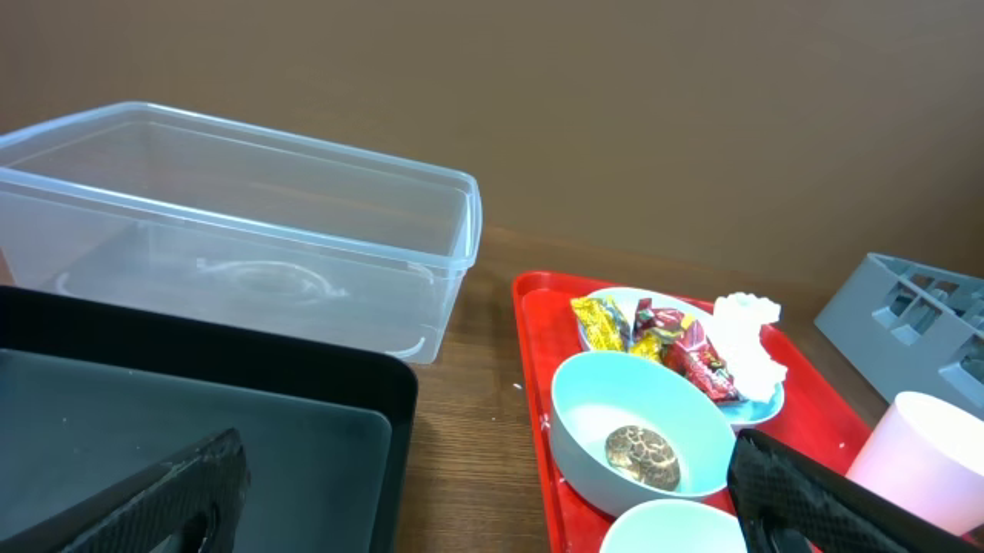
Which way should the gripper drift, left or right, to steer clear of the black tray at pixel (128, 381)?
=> Right.
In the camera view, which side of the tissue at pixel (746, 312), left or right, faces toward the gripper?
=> Left.
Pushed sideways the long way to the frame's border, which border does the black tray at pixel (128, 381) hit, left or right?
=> Right.
